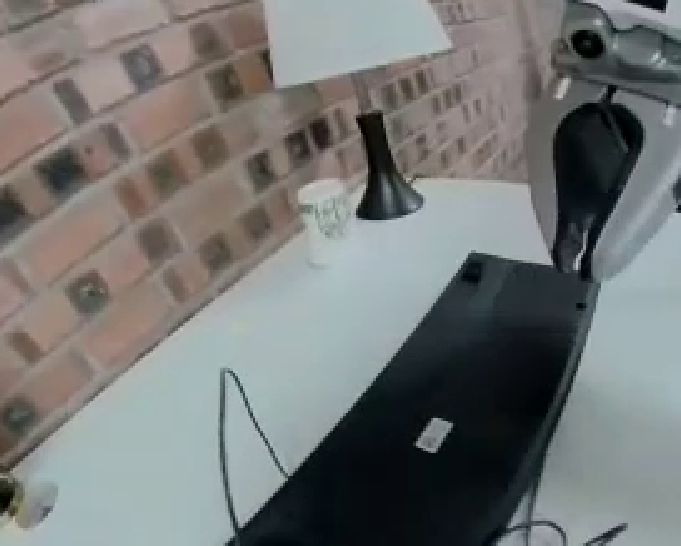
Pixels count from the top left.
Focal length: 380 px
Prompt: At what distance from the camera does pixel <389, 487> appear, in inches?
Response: 8.2 inches

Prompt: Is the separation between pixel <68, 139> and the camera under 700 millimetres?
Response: Yes

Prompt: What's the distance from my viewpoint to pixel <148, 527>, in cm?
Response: 20.8 centimetres

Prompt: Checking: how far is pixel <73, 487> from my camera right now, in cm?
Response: 24.6 centimetres

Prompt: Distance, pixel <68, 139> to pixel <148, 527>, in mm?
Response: 385 millimetres

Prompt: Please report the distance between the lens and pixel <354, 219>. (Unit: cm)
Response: 59.9 centimetres

